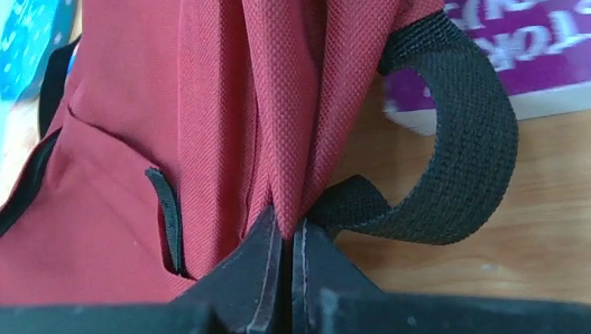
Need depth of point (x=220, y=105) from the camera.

137 millimeters

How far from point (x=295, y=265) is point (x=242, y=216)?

55 millimeters

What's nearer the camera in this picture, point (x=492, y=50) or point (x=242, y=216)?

point (x=242, y=216)

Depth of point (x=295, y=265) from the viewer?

100 millimeters

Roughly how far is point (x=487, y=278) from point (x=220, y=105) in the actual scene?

127 millimeters

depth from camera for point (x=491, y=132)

122 millimeters

